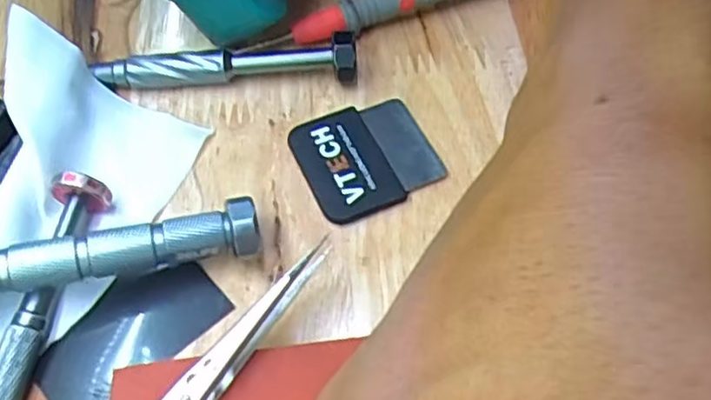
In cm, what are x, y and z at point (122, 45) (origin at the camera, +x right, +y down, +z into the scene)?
(-8.6, -5.7, 25.0)

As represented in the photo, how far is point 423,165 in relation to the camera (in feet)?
0.70

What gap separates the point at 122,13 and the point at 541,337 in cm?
22.3

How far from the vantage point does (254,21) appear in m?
0.22

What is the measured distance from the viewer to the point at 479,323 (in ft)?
0.31

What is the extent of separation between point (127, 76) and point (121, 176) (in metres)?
0.04

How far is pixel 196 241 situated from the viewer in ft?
0.61

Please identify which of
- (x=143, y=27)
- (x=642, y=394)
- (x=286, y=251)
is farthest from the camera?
(x=143, y=27)

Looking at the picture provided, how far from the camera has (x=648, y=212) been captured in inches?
3.76

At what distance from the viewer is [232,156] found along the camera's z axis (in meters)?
0.22

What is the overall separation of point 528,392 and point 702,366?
22 millimetres

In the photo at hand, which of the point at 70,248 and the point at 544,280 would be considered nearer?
the point at 544,280

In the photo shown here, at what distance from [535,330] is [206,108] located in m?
0.17

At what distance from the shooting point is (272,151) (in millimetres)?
220

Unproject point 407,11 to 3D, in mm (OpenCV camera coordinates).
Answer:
(19, -69, 246)

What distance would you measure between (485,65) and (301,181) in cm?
8.0

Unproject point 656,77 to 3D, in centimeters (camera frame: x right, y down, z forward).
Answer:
(4.9, -2.0, 10.9)

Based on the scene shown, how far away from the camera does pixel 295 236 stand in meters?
0.20

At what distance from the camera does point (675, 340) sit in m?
0.09

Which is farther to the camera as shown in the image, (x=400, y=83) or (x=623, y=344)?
(x=400, y=83)

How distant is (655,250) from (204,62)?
170 mm

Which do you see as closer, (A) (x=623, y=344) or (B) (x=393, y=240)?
(A) (x=623, y=344)

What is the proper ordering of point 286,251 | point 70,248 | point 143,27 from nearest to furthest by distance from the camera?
point 70,248 → point 286,251 → point 143,27
